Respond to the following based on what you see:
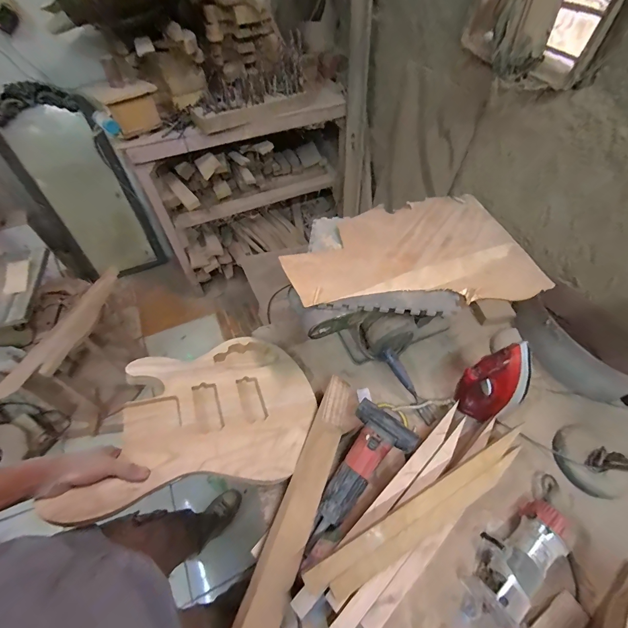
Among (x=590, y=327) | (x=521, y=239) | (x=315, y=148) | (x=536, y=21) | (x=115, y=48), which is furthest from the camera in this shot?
(x=315, y=148)

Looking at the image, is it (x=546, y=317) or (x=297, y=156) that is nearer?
(x=546, y=317)

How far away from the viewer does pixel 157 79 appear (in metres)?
1.200

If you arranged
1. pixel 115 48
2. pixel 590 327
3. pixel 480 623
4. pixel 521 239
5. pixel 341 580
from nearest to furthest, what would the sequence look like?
pixel 341 580 < pixel 480 623 < pixel 590 327 < pixel 521 239 < pixel 115 48

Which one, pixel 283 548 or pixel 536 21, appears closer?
pixel 283 548

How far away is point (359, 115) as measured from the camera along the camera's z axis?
4.728ft

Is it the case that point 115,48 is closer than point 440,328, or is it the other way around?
point 440,328

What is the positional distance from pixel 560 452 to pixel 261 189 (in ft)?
5.099

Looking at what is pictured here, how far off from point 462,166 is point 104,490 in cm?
129.3

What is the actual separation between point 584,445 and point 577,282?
0.439 metres

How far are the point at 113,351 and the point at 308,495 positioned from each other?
56.76 inches

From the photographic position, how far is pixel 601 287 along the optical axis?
32.47 inches

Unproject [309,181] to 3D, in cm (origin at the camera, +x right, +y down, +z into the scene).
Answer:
(-2.4, -69.6, 168.0)

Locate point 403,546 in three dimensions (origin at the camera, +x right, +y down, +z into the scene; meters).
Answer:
(0.144, 0.376, 0.514)

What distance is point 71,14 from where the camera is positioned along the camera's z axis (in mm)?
998

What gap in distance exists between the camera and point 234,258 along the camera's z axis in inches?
71.92

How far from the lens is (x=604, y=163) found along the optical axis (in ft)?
2.456

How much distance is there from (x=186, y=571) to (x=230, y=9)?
80.30 inches

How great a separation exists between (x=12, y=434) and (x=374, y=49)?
6.793ft

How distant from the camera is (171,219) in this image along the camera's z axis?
1.526 meters

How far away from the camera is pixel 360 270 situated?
66.3cm

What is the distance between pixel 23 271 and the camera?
93.2cm

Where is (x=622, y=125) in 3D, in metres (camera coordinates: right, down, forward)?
(0.668, -0.407, 0.689)
